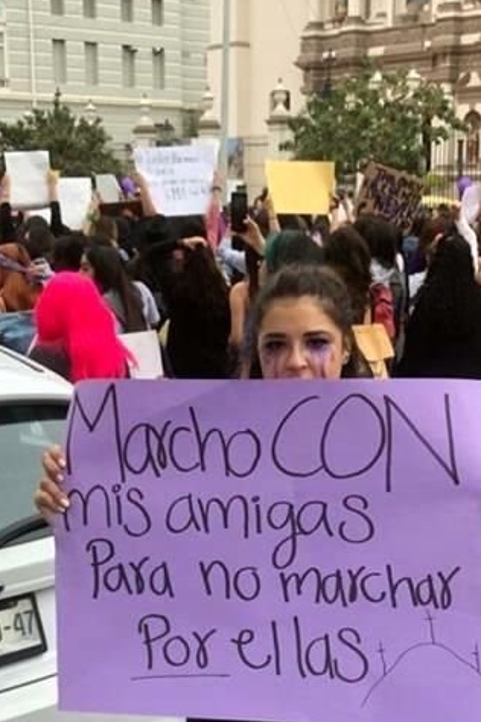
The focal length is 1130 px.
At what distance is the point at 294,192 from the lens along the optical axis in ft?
35.6

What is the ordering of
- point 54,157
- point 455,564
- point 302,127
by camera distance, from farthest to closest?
point 54,157
point 302,127
point 455,564

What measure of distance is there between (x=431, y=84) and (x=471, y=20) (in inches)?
342

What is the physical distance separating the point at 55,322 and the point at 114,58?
74125 mm

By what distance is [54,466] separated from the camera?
219cm

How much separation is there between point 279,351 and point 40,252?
271 inches

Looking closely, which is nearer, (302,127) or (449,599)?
(449,599)

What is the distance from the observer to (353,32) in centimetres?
5771

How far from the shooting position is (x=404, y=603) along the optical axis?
205 cm

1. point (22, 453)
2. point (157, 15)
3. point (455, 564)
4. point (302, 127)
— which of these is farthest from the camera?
point (157, 15)

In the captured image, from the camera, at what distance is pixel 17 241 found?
376 inches

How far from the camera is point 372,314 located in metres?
7.44

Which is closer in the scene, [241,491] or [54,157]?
[241,491]

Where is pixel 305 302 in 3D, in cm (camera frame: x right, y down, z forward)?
(13, -12, 237)

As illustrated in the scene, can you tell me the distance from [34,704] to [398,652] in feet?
4.80

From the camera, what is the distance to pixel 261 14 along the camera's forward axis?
211ft

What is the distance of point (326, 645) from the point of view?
6.80 ft

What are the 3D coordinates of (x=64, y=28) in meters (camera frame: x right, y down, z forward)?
(-11.32, -21.17, 74.45)

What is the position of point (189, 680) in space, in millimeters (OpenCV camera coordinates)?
(-98, 615, 2126)

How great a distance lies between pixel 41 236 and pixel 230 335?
2547mm

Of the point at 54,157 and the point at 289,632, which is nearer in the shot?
the point at 289,632

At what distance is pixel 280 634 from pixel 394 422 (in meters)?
0.46

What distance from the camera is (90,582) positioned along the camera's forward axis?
218 centimetres
